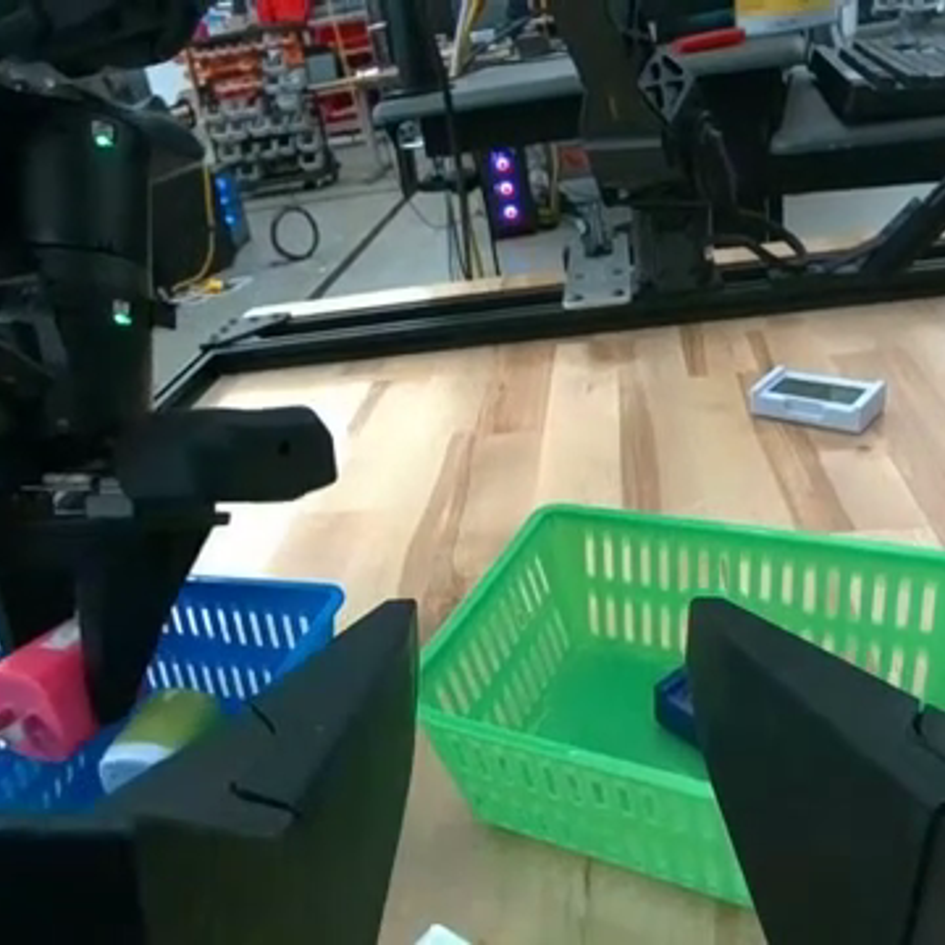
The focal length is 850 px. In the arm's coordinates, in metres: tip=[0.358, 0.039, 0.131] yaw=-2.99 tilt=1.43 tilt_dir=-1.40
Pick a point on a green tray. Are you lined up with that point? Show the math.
Green tray: at (552, 654)
Going straight down, the gripper lands: below the image
Error right in the image: about -0.007 m
Error up in the image: about 0.156 m
Image right, in the arm's axes = (cos(yaw), sin(yaw)) = (cos(-2.99), sin(-2.99)) = (-0.989, -0.151)
Image up, in the arm's axes = (-sin(yaw), cos(yaw)) = (0.151, -0.989)
Move = error right * image right + error up * image up = -0.007 * (-0.989, -0.151) + 0.156 * (0.151, -0.989) = (0.030, -0.153) m
Target = tip + move = (0.358, 0.039) + (0.030, -0.153) = (0.388, -0.114) m
Distance to move = sqrt(0.030^2 + (-0.153)^2) = 0.156 m
Lined up (within 0.02 m)? 0.156 >= 0.02, so no
